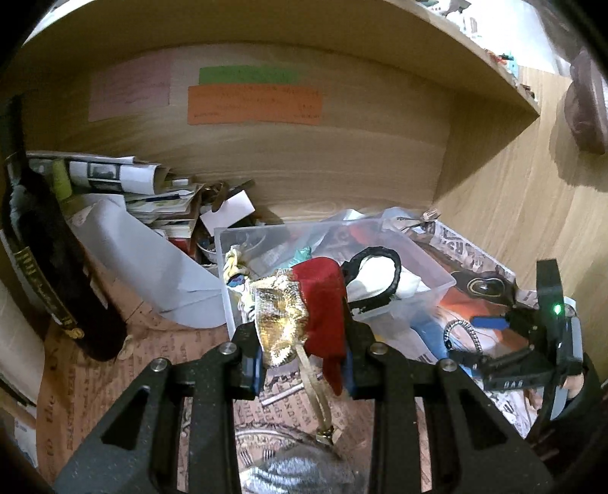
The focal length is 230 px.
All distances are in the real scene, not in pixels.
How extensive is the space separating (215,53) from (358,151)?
0.292 m

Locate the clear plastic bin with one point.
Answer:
[437,281]

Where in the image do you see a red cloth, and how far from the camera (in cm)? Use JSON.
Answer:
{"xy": [323, 304], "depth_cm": 9.1}

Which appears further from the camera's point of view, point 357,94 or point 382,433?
point 357,94

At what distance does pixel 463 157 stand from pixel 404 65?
245 millimetres

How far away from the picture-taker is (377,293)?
0.231 meters

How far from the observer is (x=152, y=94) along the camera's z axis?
0.231m

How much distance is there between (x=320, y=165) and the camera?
38.4cm

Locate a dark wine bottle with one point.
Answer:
[49,266]

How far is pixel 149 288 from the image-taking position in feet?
0.715

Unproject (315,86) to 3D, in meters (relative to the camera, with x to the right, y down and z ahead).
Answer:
(0.019, -0.248, 0.301)

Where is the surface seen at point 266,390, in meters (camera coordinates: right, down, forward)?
(-0.035, 0.134, 0.187)

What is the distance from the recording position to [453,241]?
1.486 feet

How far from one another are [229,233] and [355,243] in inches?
8.23

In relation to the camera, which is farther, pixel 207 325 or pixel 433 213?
pixel 433 213

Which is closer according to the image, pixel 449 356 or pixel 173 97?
pixel 449 356

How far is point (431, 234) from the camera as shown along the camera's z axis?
50.2cm

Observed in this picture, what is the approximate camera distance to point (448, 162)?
1.424 feet

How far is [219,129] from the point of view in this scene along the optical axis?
0.987ft

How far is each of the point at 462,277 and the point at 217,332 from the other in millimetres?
414
